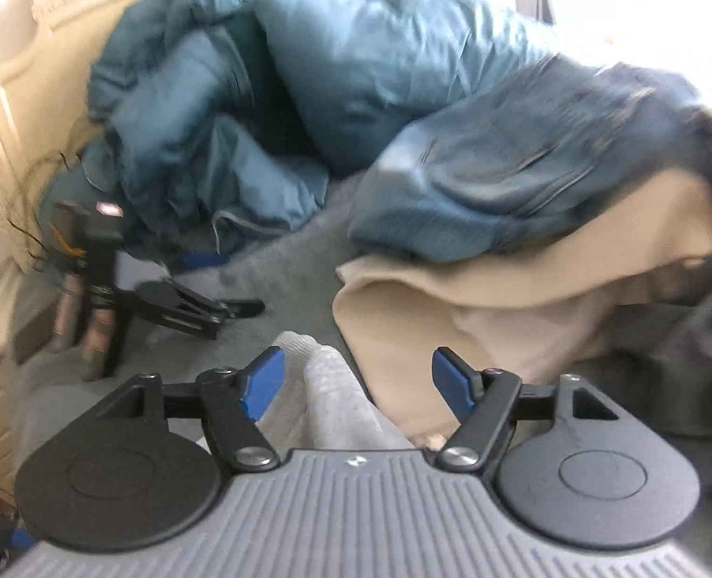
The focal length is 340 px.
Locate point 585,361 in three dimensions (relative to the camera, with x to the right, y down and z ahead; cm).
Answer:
(15.3, 5.1, 19.2)

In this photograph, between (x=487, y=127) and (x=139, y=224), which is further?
(x=139, y=224)

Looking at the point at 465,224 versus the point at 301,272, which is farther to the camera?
the point at 301,272

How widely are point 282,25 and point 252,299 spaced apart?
1.214 ft

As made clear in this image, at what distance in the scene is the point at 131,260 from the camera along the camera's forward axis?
261mm

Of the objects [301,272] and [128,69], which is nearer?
[301,272]

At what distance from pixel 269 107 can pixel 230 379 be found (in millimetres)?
444

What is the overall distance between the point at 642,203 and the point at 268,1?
528 millimetres

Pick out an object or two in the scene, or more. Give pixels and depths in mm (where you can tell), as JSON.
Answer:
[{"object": "teal duvet", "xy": [281, 100], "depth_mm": 426}, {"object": "beige garment", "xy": [491, 310], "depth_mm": 242}, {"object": "cream headboard", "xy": [4, 123]}]

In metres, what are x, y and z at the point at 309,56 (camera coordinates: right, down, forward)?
(-0.060, -0.298, 0.371)

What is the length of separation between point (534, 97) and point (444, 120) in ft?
0.365

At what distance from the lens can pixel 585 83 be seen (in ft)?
0.791

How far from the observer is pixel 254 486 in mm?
50

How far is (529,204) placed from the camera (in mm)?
238

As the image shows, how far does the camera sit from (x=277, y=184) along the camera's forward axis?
1.315 feet

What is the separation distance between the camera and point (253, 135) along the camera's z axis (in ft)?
1.395

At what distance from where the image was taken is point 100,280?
23.5 centimetres

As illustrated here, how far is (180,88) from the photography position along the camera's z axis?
0.348 meters
